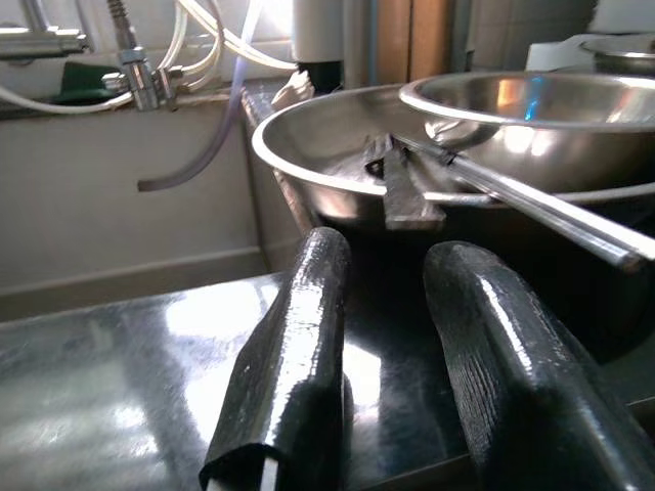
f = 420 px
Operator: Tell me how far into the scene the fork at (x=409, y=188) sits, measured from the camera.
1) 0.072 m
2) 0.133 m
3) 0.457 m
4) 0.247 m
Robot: 2)
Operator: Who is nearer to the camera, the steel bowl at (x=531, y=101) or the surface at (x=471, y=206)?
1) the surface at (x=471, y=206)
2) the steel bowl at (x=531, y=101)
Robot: 1)
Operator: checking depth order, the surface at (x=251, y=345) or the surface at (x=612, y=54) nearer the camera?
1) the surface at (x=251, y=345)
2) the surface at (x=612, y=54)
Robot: 1)
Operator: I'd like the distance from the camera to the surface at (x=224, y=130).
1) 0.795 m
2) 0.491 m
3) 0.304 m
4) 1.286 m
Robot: 2)
